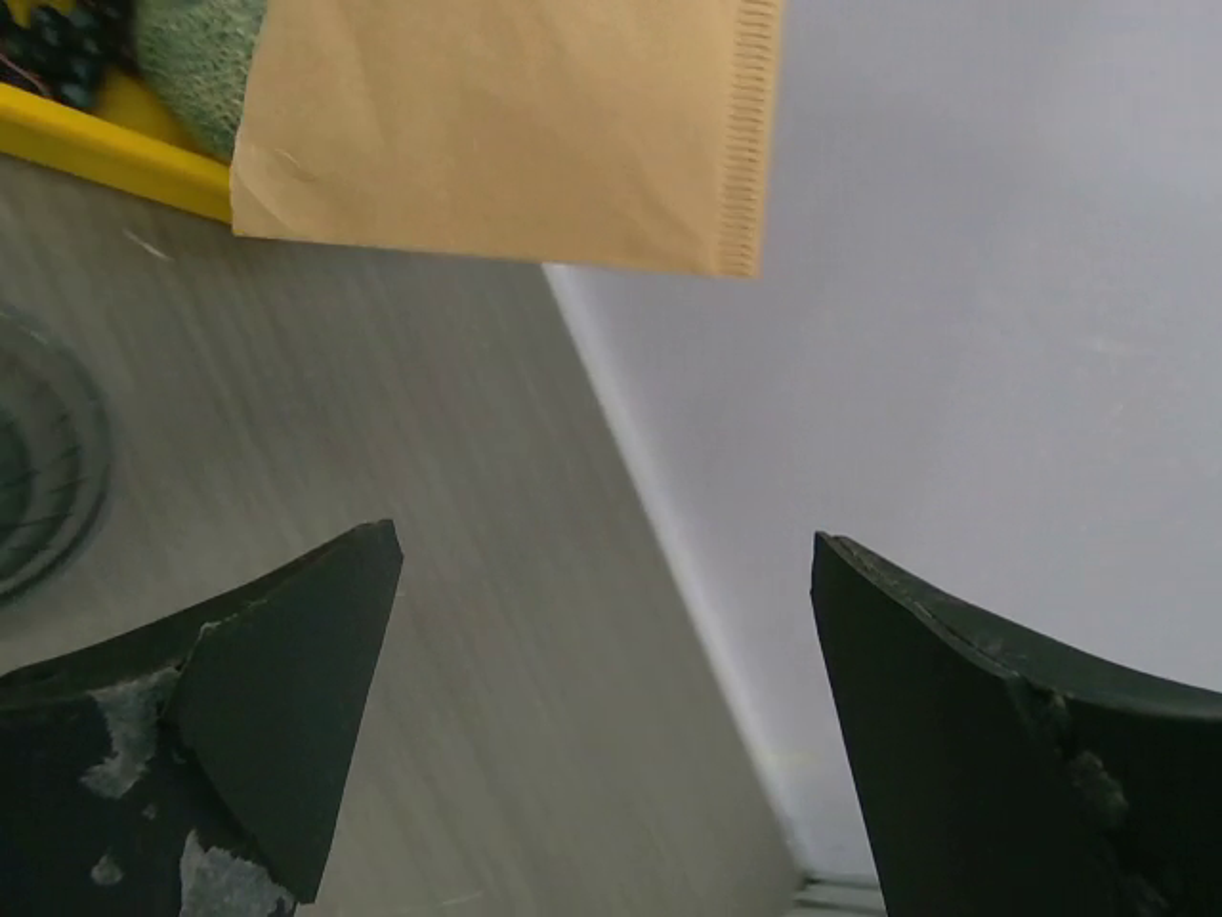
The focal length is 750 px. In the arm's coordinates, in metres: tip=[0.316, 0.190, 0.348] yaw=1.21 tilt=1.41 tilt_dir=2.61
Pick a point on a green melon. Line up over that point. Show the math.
Green melon: pixel (193, 42)
Spot straight below the gripper: (100, 706)
Offset right in the picture ≈ -0.073 m (measured in the arm's xy plane; from this camera angle, the point appears right of the landing spot)
Offset up in the picture ≈ 0.284 m
Picture right, in the arm's axes = (cos(yaw), sin(yaw)) = (cos(1.21), sin(1.21)) = (0.353, 0.936)
Picture up, in the arm's axes = (-sin(yaw), cos(yaw)) = (-0.936, 0.353)
Move = offset right × picture right + offset up × picture up = -0.073 × (0.353, 0.936) + 0.284 × (-0.936, 0.353) = (-0.292, 0.032) m
Goal = tip + move = (0.316, 0.190) + (-0.292, 0.032) = (0.024, 0.222) m
Length of the move = √((-0.292)² + 0.032²) = 0.294 m
Lined up before moving (within 0.02 m)? 0.294 ≥ 0.02, so no
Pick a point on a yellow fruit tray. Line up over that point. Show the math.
Yellow fruit tray: pixel (128, 148)
Spot straight below the gripper: (100, 706)
Offset right in the picture ≈ -0.077 m (measured in the arm's xy plane; from this camera angle, the point appears right of the landing spot)
Offset up in the picture ≈ 0.255 m
Picture right, in the arm's axes = (cos(yaw), sin(yaw)) = (cos(1.21), sin(1.21)) = (0.353, 0.936)
Picture up, in the arm's axes = (-sin(yaw), cos(yaw)) = (-0.936, 0.353)
Move = offset right × picture right + offset up × picture up = -0.077 × (0.353, 0.936) + 0.255 × (-0.936, 0.353) = (-0.266, 0.018) m
Goal = tip + move = (0.316, 0.190) + (-0.266, 0.018) = (0.050, 0.208) m
Length of the move = √((-0.266)² + 0.018²) = 0.267 m
Lined up before moving (within 0.02 m)? 0.267 ≥ 0.02, so no
